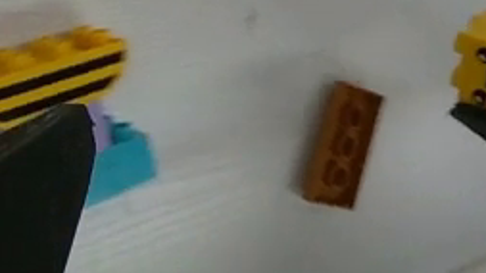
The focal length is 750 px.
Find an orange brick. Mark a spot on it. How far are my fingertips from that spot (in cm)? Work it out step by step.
Where the fingertips would meet: at (310, 119), depth ~ 14.9 cm
Orange brick: at (348, 122), depth ~ 39.4 cm
Forward = object depth - fingertip depth = 39.4 - 14.9 = 24.5 cm
Right of the fingertips ~ 1.0 cm
Down from the fingertips ~ 2.8 cm
Distance = sqrt(forward**2 + right**2 + down**2) = sqrt(24.5**2 + 1.0**2 + 2.8**2) = 24.7 cm
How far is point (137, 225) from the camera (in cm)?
32.9
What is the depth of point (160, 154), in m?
0.333
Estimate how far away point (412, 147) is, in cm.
44.5
